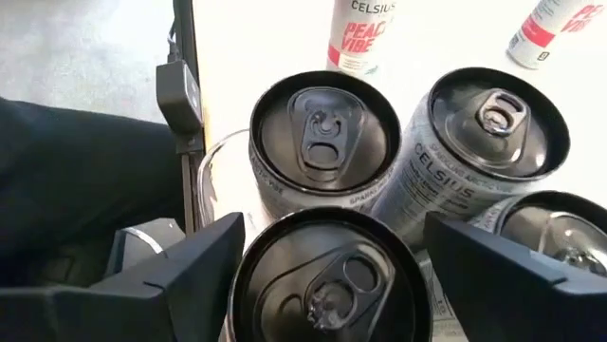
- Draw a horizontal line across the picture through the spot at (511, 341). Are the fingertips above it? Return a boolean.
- true
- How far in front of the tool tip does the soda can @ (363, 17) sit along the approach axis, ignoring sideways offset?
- 7.3 in
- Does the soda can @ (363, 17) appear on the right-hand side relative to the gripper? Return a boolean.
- true
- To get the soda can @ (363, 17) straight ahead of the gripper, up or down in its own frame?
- up
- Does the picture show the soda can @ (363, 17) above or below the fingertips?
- above
